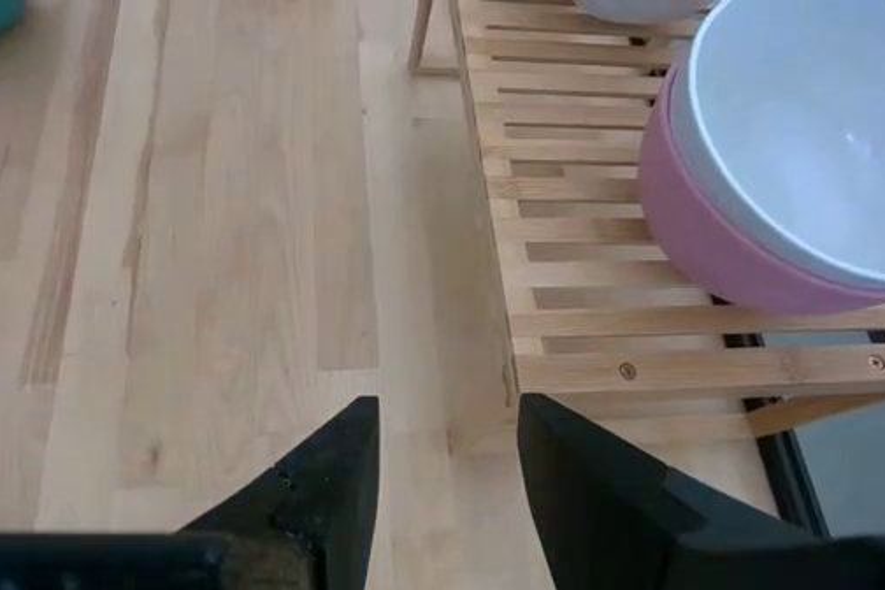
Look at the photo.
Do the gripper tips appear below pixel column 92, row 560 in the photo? No.
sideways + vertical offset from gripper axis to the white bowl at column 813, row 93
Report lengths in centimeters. 19.8 cm right / 6.3 cm up.
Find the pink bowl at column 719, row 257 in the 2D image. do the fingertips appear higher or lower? Lower.
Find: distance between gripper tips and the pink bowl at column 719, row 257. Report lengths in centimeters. 19.1 cm.
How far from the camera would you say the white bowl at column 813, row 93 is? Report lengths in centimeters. 27.9 cm.
